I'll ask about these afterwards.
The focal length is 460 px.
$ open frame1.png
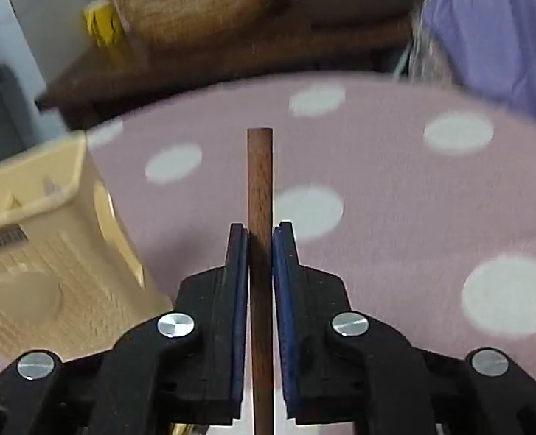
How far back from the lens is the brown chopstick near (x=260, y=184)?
Around 11.6 centimeters
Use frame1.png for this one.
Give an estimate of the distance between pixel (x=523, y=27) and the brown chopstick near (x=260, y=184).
Around 66.2 centimeters
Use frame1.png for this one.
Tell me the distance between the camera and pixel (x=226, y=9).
Around 74.7 centimeters
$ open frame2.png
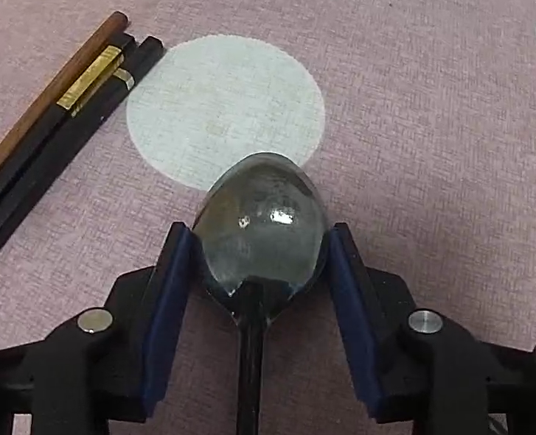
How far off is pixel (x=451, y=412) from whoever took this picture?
Around 6.1 centimeters
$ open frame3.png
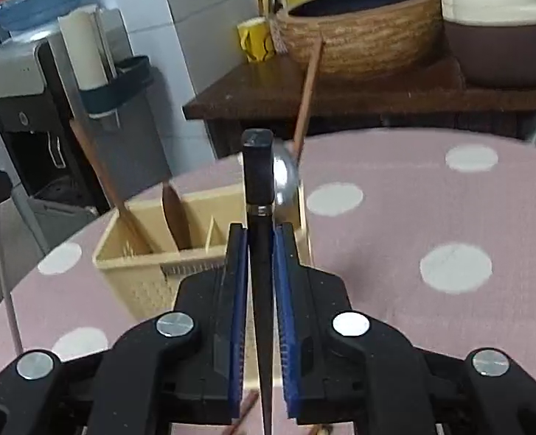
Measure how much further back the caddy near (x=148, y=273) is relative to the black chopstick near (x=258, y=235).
Around 16.1 centimeters
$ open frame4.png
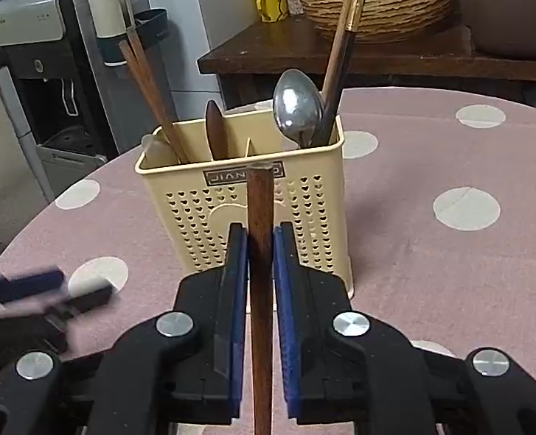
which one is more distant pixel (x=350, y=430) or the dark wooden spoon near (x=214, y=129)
The dark wooden spoon near (x=214, y=129)
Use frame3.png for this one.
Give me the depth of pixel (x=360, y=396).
Around 7.3 centimeters
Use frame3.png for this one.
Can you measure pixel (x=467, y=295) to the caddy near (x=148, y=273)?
Around 27.2 centimeters
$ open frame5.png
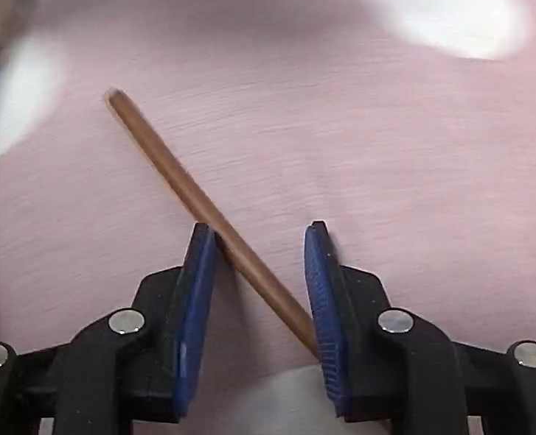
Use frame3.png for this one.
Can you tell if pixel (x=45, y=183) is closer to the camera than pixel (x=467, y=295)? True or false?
False
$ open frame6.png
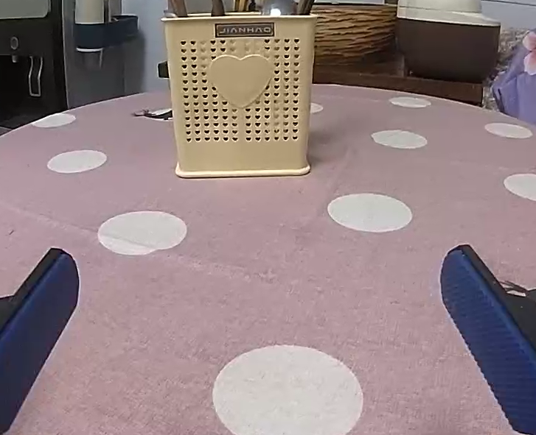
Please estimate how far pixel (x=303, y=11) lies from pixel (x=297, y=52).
Around 6.1 centimeters
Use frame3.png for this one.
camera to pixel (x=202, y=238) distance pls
Around 34.4 centimeters
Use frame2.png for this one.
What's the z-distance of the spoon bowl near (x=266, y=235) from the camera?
Around 11.8 centimeters
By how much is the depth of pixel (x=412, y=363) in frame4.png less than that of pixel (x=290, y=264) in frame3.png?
3.0 centimeters
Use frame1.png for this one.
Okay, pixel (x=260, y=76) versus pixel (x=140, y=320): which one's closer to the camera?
Pixel (x=140, y=320)
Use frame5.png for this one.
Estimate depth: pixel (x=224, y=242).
Around 14.4 centimeters
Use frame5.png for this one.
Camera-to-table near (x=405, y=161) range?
Around 15.6 centimeters
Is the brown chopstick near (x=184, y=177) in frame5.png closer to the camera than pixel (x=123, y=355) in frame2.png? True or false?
False
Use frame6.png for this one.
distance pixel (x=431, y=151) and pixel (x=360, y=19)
Around 57.3 centimeters
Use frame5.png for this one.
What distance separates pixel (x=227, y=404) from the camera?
Around 13.0 centimeters
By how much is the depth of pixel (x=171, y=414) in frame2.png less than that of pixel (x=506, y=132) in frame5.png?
4.5 centimeters
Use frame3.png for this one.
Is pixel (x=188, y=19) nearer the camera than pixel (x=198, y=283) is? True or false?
False
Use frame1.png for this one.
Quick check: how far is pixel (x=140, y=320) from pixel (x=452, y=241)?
Around 22.6 centimeters
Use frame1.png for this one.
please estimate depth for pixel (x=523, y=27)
Around 57.2 centimeters
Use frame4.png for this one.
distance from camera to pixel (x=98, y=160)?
Around 104.7 centimeters
